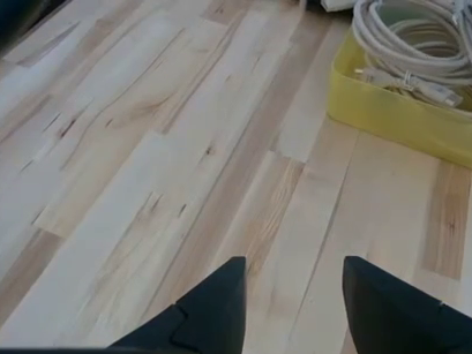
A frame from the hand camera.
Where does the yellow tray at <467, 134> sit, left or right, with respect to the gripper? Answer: Right.
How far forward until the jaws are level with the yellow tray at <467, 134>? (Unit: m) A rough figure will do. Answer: 0.30 m.
